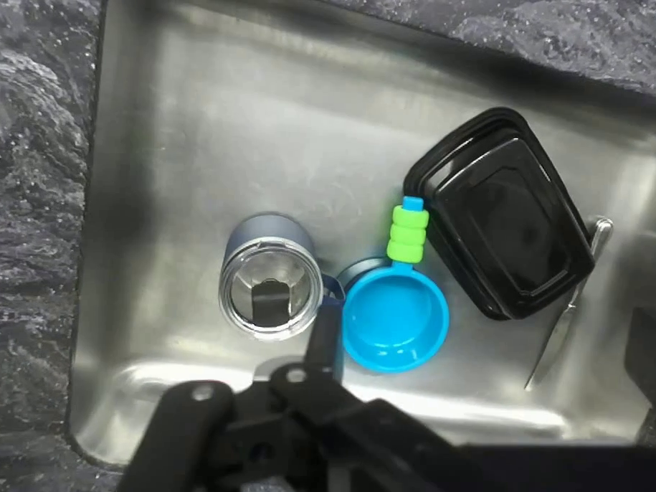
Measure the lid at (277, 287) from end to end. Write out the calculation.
Actual size ≈ 8.5 cm
Edges: (221, 287), (323, 287)
Size in the image = 323 − 221 = 102 px
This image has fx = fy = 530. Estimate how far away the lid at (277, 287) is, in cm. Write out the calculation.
Depth = focal length × actual size / size in the image = 530 × 8.5 / 102 = 44.2 cm
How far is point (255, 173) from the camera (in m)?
0.515
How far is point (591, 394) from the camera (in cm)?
65.0
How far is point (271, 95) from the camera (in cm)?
49.3
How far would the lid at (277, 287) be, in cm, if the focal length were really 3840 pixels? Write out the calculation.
Depth = focal length × actual size / size in the image = 3840 × 8.5 / 102 = 320.0 cm
